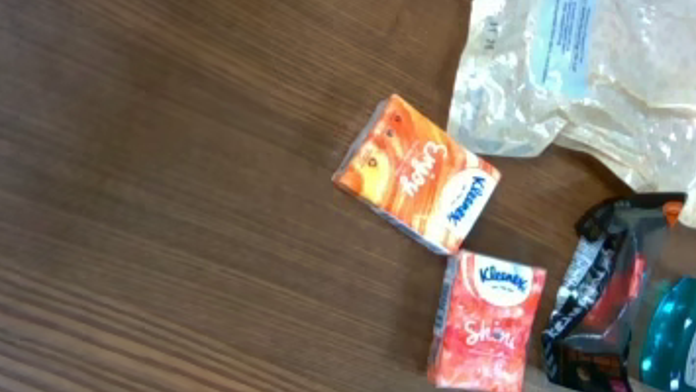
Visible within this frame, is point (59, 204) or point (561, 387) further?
point (561, 387)

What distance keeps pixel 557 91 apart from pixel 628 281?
4.74 inches

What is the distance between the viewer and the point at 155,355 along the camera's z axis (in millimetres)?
317

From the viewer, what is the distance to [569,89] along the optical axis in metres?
0.339

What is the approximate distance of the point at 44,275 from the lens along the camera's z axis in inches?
12.01

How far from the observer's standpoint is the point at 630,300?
0.360 meters

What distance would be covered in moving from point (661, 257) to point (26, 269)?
366 mm

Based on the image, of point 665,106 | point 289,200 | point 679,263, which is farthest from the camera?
point 679,263

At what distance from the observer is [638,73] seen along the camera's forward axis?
0.359 m

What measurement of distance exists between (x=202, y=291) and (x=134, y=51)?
0.119 meters

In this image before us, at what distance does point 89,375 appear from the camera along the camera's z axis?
0.309m

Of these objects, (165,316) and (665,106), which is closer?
(165,316)

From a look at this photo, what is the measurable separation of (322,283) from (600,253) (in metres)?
0.165

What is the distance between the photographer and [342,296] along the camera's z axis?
1.122 ft

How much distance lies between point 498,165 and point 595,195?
0.069 m

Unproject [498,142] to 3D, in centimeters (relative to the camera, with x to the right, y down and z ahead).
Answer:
(8.4, -2.9, 35.0)

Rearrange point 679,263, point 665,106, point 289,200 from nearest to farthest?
point 289,200 → point 665,106 → point 679,263

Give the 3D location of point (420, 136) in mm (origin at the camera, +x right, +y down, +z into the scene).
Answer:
(37, -30, 322)

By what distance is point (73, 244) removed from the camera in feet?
1.012

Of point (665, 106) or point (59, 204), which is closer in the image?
point (59, 204)

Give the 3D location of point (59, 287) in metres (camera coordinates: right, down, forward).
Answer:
(-0.135, 0.043, 0.306)

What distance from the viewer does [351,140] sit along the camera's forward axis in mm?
345

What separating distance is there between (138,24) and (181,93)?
0.119ft
